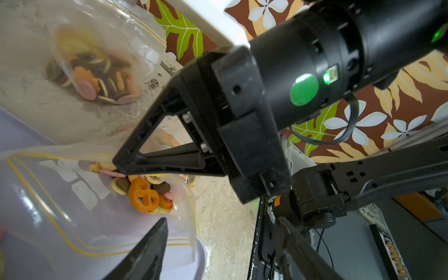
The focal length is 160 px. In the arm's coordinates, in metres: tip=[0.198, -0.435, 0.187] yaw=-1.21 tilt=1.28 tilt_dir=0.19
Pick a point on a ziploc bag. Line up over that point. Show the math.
Ziploc bag: at (108, 42)
Spot straight below the gripper: (158, 265)
Error right in the picture ≈ -0.167 m
Error up in the picture ≈ 0.238 m
Picture right, in the arm's axes = (cos(yaw), sin(yaw)) = (cos(-1.21), sin(-1.21)) = (0.353, -0.936)
Picture up, in the arm's axes = (-sin(yaw), cos(yaw)) = (0.936, 0.353)
Move = error right * picture right + error up * picture up = -0.167 * (0.353, -0.936) + 0.238 * (0.936, 0.353) = (0.164, 0.240) m
Goal = tip + move = (0.198, -0.435) + (0.164, 0.240) = (0.362, -0.195) m
Length of the move = sqrt(0.164^2 + 0.240^2) = 0.291 m
Lined up before moving (within 0.02 m)? 0.291 >= 0.02, so no
